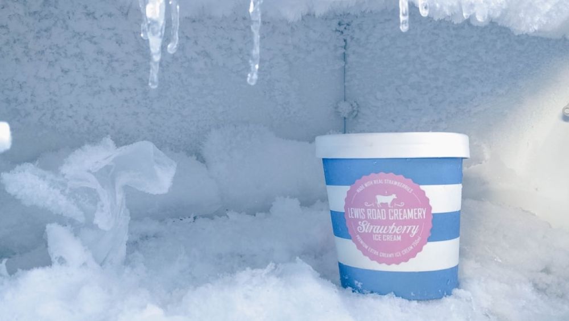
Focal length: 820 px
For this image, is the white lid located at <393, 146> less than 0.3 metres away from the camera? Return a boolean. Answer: False
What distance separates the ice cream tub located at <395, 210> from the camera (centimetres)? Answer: 59.8 centimetres.
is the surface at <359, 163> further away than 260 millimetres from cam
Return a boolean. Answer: True
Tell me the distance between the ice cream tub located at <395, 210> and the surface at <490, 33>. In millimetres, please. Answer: 229 millimetres.
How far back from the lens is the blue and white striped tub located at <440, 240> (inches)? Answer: 23.9 inches.
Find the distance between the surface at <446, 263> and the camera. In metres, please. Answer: 0.613 metres.
